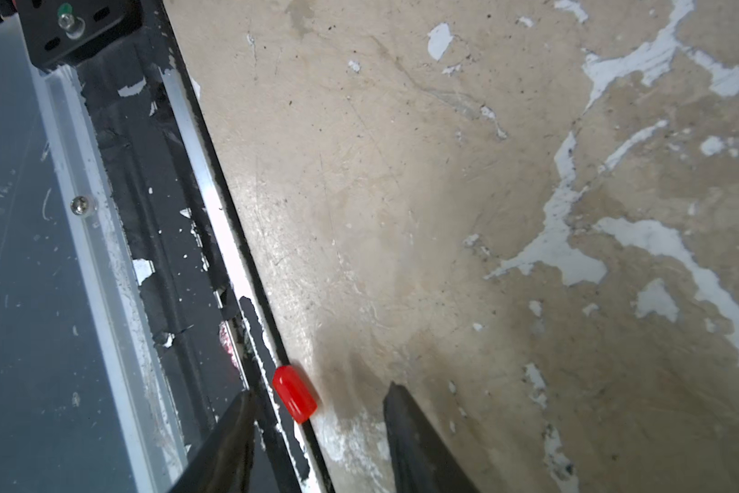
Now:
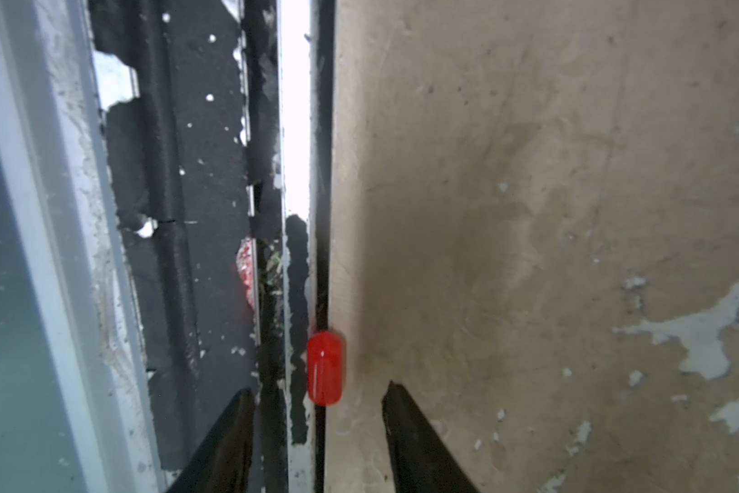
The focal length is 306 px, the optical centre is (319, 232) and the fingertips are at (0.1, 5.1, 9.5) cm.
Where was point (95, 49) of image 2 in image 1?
[133, 259]
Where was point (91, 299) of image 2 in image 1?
[144, 398]
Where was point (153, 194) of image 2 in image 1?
[169, 319]
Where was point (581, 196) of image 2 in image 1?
[396, 208]
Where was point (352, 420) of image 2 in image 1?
[339, 439]
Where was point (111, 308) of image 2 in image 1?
[157, 401]
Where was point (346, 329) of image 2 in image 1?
[301, 359]
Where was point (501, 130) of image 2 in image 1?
[330, 200]
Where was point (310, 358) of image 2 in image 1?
[277, 388]
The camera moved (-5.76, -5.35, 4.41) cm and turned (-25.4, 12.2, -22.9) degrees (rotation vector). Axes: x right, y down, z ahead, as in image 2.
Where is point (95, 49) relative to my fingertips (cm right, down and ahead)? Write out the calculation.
In image 1: (133, 259)
Lens distortion: small
With the camera's turn undone = (133, 259) rotated by (25.4, -12.2, 22.9) degrees = (32, -8)
Parallax in x = 32 − 95 = -63 px
Pixels from centre = 32 − 319 = -287 px
Depth = (focal length × move right − pixels from centre × move ahead) ÷ parallax = (306 × (-5.76) − (-287) × 4.41) ÷ (-63) = (-1762.56 − (-1265.67)) ÷ (-63) = -496.89 ÷ (-63) = 7.9 cm
Right of the camera ≈ -5.8 cm
Down from the camera ≈ -4.4 cm
Offset = (right, down, depth) − fingertips = (-5.8, -4.4, 7.9) − (0.1, 5.1, 9.5) = (-5.9, -9.5, -1.6) cm
Between the fingers? no
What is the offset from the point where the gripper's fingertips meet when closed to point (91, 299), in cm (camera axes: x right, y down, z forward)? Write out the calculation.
In image 1: (144, 398)
Lens distortion: small, but non-square pixels can throw off triangulation
Depth ≈ 9.7 cm
Right of the camera = (x − centre x) × depth ÷ focal length = (91 − 319) × 9.7 ÷ 306 = -7.2 cm
Down from the camera = (y − centre y) × depth ÷ focal length = (299 − 232) × 9.7 ÷ 306 = 2.1 cm
Offset = (right, down, depth) − fingertips = (-7.2, 2.1, 9.7) − (0.1, 5.1, 9.5) = (-7.3, -3.0, 0.2) cm
Between the fingers? no
